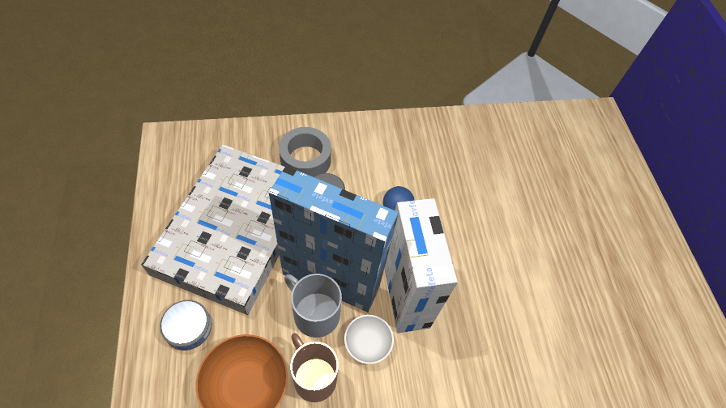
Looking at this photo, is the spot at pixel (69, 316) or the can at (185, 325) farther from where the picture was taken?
I'd go with the spot at pixel (69, 316).
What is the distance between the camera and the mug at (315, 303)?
The mug at (315, 303) sits about 961 mm away.
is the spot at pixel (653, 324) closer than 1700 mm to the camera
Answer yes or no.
yes
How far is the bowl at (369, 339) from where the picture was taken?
Roughly 933 mm from the viewpoint.
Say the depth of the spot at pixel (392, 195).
1030 mm.
